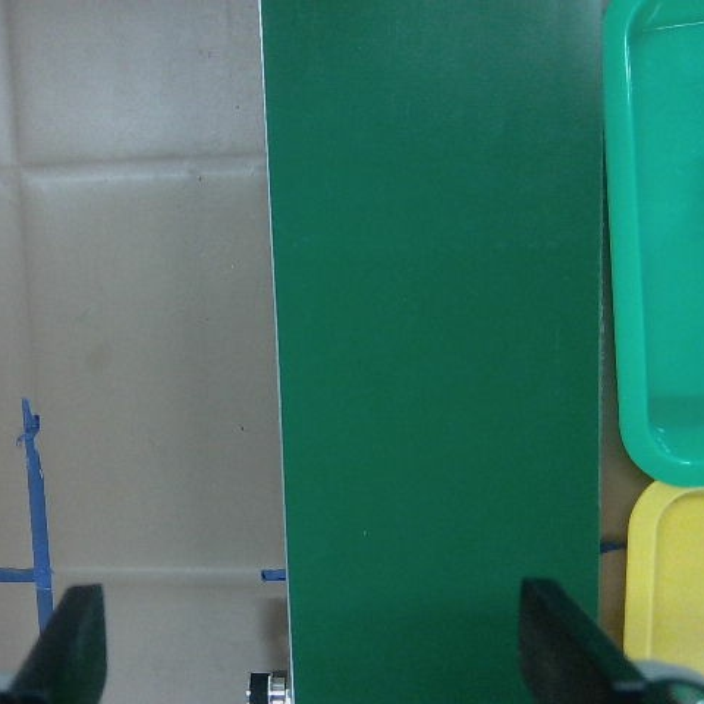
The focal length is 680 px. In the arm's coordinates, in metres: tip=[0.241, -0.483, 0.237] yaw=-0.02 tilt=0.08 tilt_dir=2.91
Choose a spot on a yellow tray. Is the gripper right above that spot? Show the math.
Yellow tray: at (673, 616)
Going straight down, the gripper lands at: (313, 447)
Error right in the image ≈ 0.205 m
Error up in the image ≈ -0.115 m
Image right, in the arm's axes = (cos(yaw), sin(yaw)) = (cos(-0.02), sin(-0.02)) = (1.000, -0.020)
Image up, in the arm's axes = (-sin(yaw), cos(yaw)) = (0.020, 1.000)
Move = error right × image right + error up × image up = 0.205 × (1.000, -0.020) + (-0.115) × (0.020, 1.000) = (0.203, -0.119) m
Goal = tip + move = (0.241, -0.483) + (0.203, -0.119) = (0.444, -0.602) m
Distance to move = √(0.203² + (-0.119)²) = 0.235 m
Lined up (within 0.02 m)? 0.235 ≥ 0.02, so no
